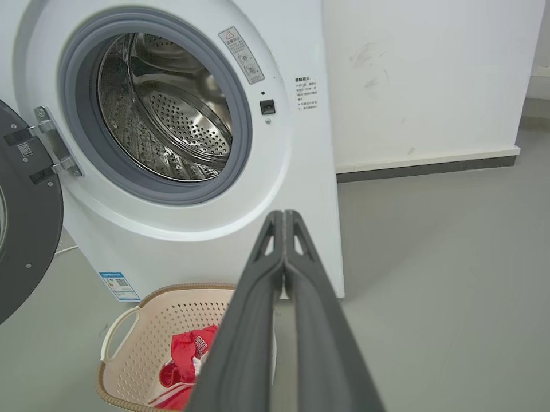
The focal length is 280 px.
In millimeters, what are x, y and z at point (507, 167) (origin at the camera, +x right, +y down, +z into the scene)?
(865, -142, 1012)

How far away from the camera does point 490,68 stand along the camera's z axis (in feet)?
2.832

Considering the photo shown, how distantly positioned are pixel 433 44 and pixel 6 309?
124.4 centimetres

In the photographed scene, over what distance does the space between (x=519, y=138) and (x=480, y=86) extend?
19.20 inches

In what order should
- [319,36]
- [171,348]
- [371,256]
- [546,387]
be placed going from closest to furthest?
1. [319,36]
2. [546,387]
3. [171,348]
4. [371,256]

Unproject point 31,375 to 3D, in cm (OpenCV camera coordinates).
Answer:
(-60.3, 41.9, 67.3)

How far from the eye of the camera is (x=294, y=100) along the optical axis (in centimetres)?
41.8

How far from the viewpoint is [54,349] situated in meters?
0.724

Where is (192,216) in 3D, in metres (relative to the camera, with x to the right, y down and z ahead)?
(-0.175, 0.020, 0.591)

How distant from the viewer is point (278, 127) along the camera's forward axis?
461mm

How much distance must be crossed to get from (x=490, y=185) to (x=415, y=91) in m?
0.418

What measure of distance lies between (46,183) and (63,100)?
6.11 inches

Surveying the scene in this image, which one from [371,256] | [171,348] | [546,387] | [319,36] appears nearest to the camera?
[319,36]

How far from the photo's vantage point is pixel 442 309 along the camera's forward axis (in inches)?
24.47

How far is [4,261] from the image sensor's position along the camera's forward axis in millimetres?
466

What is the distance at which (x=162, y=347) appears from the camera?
0.628 m

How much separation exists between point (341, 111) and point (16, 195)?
0.914 meters

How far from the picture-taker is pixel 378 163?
1077 mm

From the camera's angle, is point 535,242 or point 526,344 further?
point 535,242

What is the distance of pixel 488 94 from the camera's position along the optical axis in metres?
0.902

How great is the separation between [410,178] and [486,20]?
541mm

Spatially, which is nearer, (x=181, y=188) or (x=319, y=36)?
(x=319, y=36)

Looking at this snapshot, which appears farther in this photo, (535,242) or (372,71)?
(372,71)
